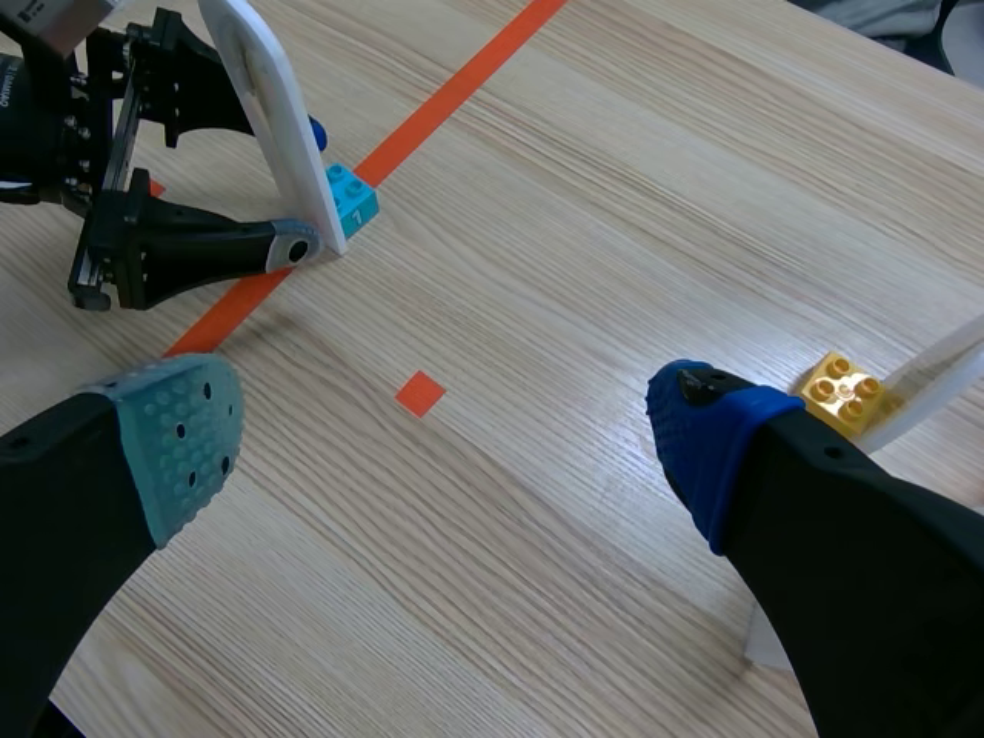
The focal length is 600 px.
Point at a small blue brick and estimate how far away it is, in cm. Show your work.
Position in the image: (349, 197)
Edges: (346, 168), (363, 224)
Span in pixels = sqrt((363 - 346)**2 + (224 - 168)**2) = 59 px
Actual span ~ 3.5 cm
Depth = focal length * actual span / span in pixels = 600 * 3.5 / 59 = 35.6 cm
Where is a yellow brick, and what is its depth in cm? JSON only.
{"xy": [843, 388], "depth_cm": 30.1}
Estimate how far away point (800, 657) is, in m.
0.08
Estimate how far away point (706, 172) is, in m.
0.38
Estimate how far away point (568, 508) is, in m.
0.30
